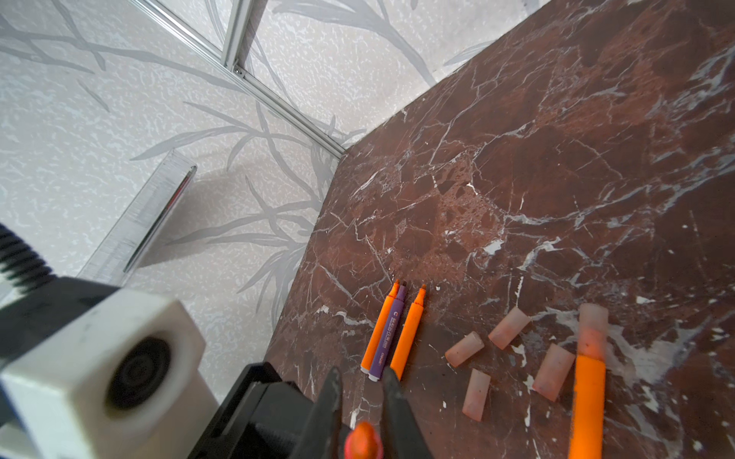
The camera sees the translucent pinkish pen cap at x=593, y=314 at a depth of 18 cm.
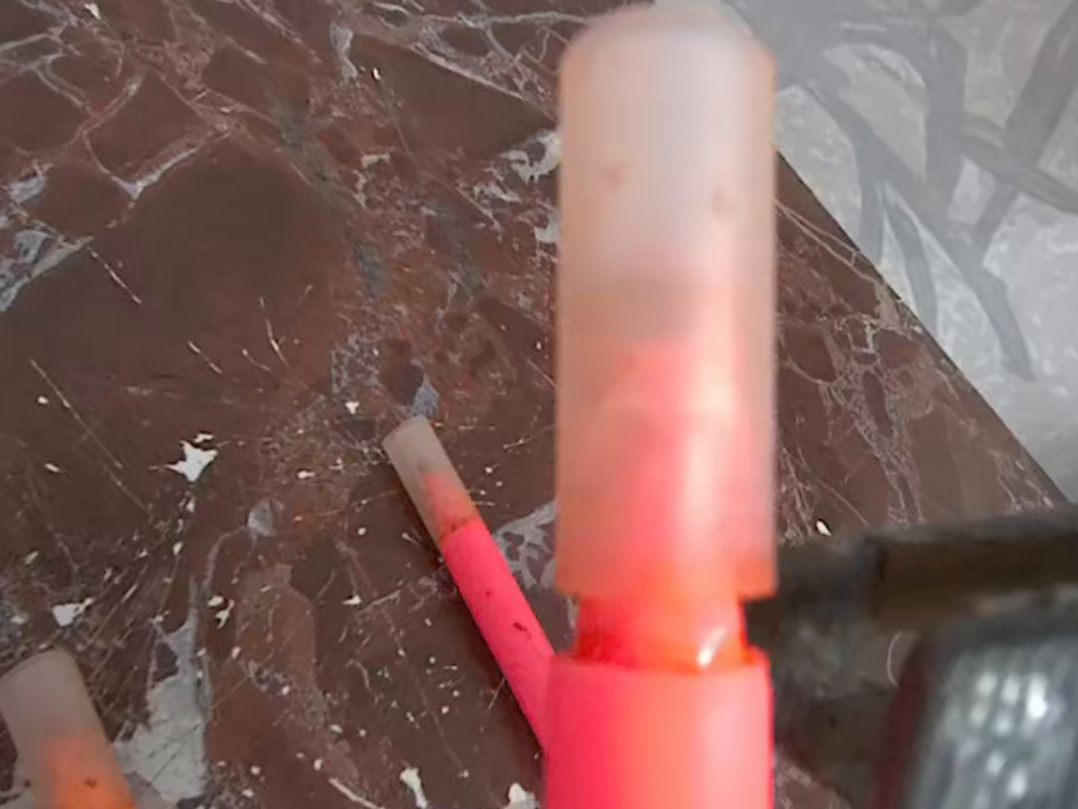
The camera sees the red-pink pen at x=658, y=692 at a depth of 6 cm.
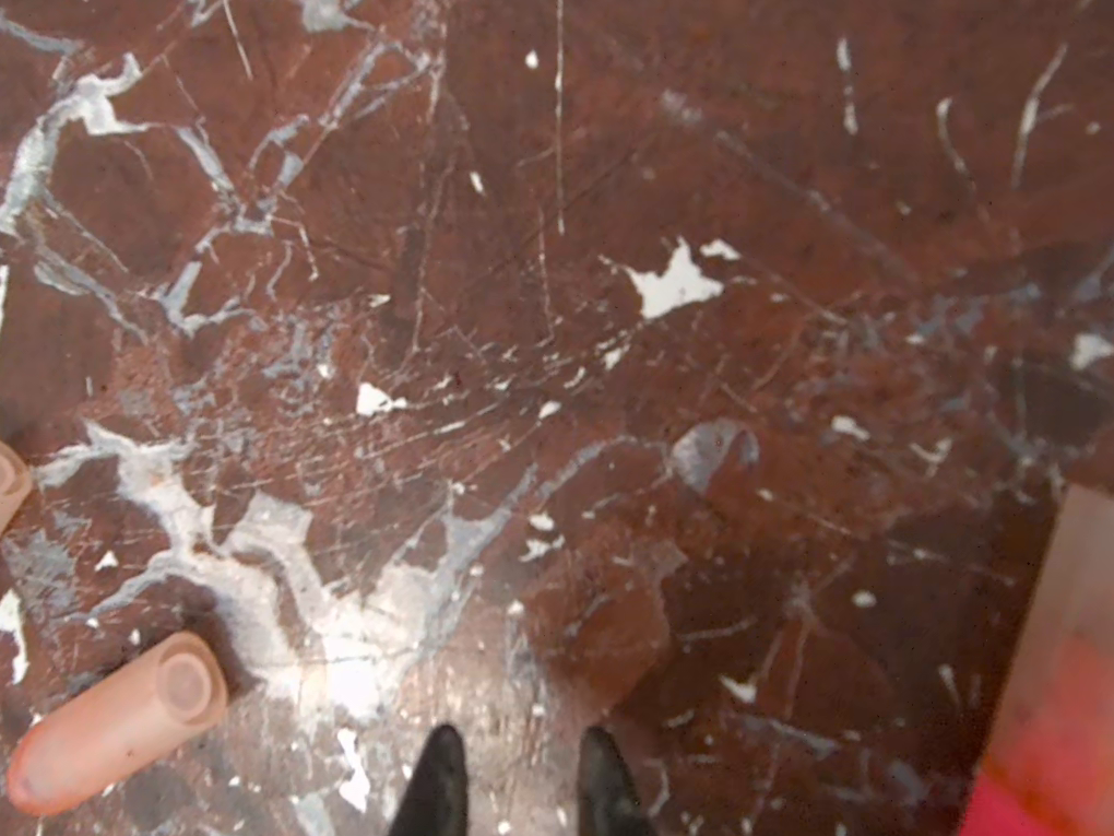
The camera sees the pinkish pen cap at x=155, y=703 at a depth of 12 cm.
